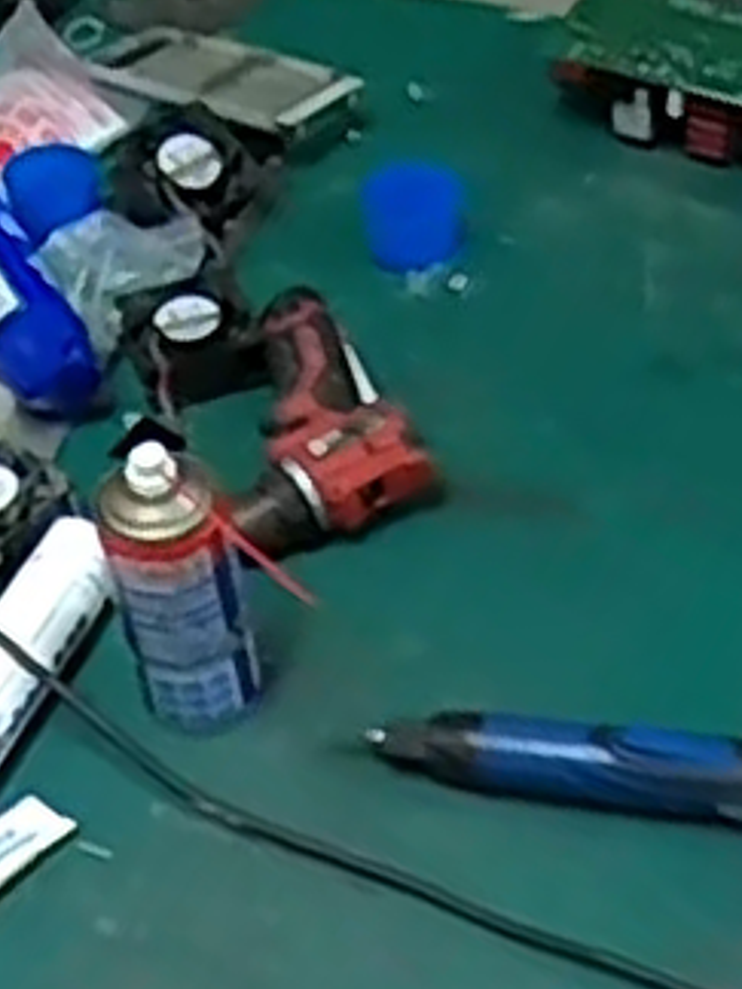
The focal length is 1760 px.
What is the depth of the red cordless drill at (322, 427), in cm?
109.7
